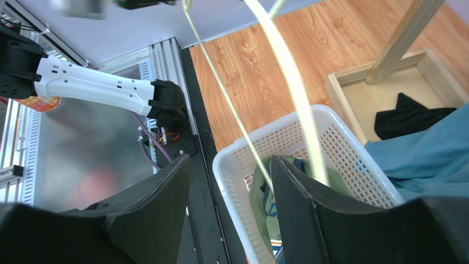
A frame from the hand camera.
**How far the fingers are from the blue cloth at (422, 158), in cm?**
approx. 41.0 centimeters

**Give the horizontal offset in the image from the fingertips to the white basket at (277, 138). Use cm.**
9.6 centimeters to the right

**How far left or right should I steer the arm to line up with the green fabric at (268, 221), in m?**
0.077 meters to the right

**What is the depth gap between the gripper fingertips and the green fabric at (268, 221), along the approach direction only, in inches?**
approx. 3.4 inches

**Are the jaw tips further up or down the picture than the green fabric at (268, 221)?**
up

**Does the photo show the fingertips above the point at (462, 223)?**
yes

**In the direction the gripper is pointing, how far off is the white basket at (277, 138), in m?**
approx. 0.221 meters

